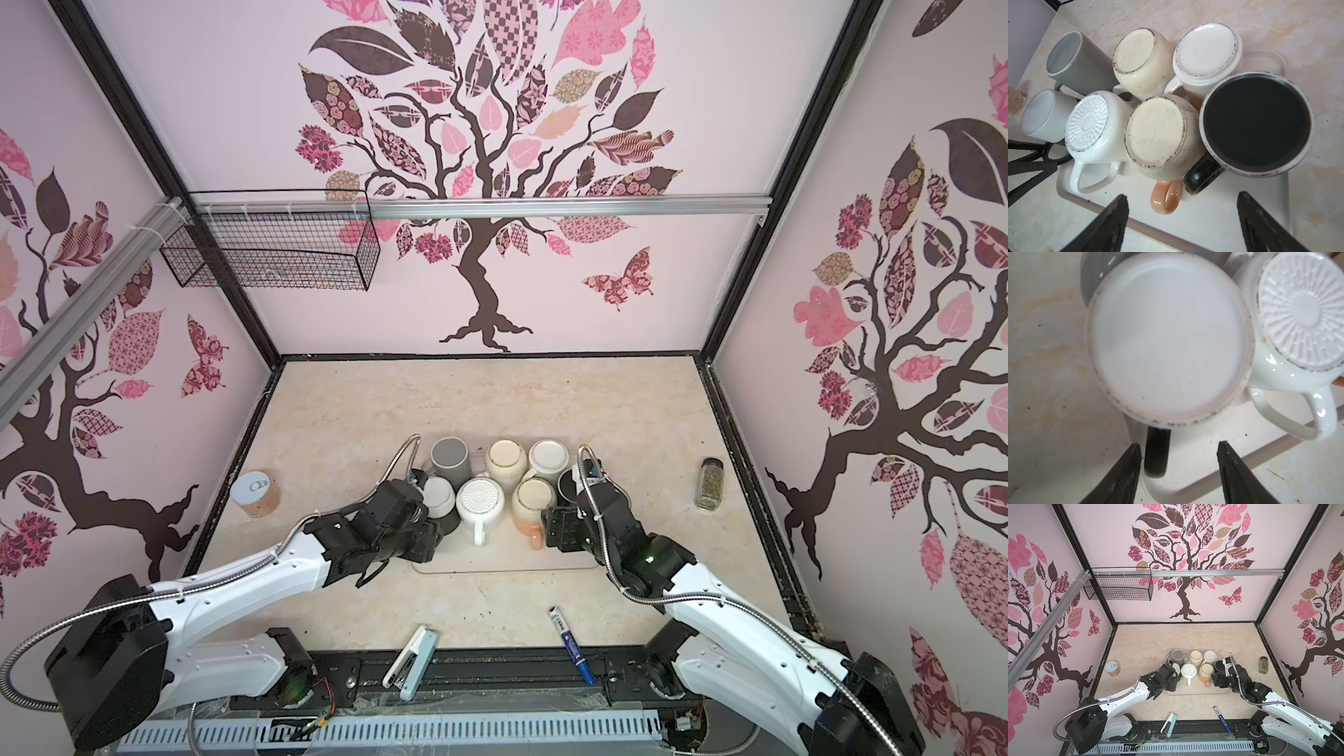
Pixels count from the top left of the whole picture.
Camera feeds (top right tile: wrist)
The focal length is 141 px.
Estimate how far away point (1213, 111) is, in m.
0.120
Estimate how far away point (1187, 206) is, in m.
0.192
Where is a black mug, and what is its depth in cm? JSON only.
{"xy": [1256, 122], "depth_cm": 10.6}
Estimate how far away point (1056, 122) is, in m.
0.198
